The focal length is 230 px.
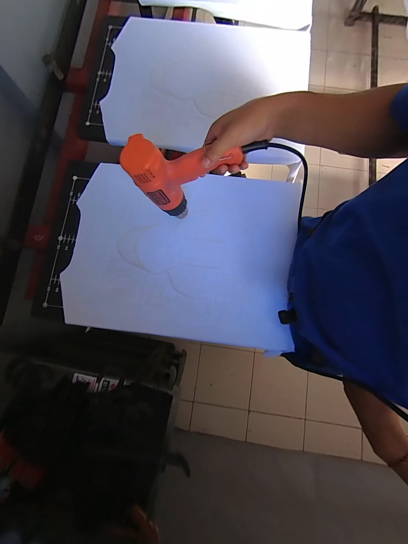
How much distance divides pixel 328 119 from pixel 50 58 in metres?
0.715

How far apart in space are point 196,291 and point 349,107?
0.413 meters

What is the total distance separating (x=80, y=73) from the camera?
63.6 centimetres

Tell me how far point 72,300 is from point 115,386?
0.731 ft

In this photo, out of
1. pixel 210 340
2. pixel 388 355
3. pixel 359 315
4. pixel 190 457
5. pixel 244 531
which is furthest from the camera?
pixel 190 457

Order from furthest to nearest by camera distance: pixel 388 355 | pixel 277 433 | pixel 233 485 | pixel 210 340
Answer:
1. pixel 277 433
2. pixel 233 485
3. pixel 210 340
4. pixel 388 355

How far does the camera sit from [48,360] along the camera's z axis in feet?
1.850

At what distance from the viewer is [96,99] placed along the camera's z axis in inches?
24.61

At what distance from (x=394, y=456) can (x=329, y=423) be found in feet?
4.213

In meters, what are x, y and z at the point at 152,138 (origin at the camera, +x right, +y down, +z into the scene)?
(-0.140, -0.360, 0.605)

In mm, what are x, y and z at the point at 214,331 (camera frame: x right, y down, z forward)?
(22, 132, 526)

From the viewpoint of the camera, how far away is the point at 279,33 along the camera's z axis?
68.6cm

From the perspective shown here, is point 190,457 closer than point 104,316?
No

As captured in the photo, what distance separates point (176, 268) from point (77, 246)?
0.245 m

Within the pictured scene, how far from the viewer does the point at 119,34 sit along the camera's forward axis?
64.4cm

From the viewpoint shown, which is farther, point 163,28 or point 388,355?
point 163,28

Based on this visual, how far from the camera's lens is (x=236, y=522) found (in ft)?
2.608

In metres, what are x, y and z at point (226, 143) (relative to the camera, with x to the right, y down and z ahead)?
(0.032, -0.184, 0.325)

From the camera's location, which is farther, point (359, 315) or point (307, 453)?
point (307, 453)

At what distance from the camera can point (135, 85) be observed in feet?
2.014

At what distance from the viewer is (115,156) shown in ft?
2.083

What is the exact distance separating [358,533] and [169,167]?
1311mm

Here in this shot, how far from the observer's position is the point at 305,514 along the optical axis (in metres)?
0.879
